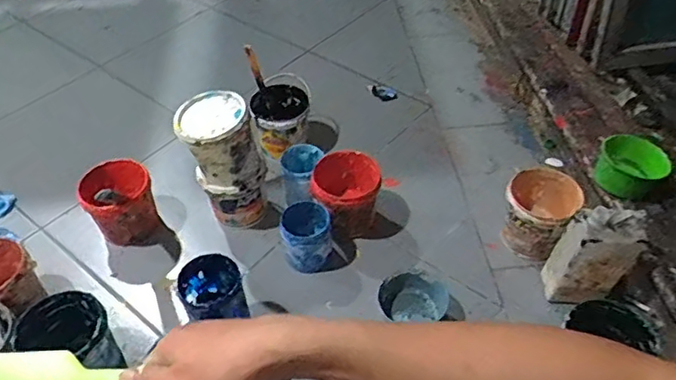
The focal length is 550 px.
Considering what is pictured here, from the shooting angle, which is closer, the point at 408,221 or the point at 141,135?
the point at 408,221

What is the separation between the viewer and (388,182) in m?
1.183

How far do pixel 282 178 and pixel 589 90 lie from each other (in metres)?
0.679

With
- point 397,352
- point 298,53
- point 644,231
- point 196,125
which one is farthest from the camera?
point 298,53

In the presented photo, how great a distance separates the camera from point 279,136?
115.4cm

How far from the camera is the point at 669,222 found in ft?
2.912

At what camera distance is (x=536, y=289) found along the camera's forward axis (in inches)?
37.24

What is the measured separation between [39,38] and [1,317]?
1055 mm

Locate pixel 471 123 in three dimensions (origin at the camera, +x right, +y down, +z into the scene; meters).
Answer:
(0.315, -0.157, 1.301)

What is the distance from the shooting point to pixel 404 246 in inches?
41.19

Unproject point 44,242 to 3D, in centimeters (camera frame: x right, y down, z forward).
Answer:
(-57.3, 10.3, 108.0)

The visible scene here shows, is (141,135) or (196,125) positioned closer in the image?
(196,125)

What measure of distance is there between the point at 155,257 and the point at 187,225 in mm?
92

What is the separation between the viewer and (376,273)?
101.4 cm

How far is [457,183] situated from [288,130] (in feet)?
1.218

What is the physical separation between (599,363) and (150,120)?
3.748ft

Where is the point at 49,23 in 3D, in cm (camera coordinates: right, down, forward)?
(-86.2, -49.7, 164.5)

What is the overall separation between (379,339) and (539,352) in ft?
0.333

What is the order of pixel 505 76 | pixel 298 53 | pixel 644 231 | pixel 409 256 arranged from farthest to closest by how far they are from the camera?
pixel 298 53 → pixel 505 76 → pixel 409 256 → pixel 644 231

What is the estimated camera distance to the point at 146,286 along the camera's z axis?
0.976 m

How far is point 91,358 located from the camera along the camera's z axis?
805 millimetres

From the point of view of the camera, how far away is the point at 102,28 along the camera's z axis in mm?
1594

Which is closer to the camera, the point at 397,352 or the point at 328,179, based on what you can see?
the point at 397,352
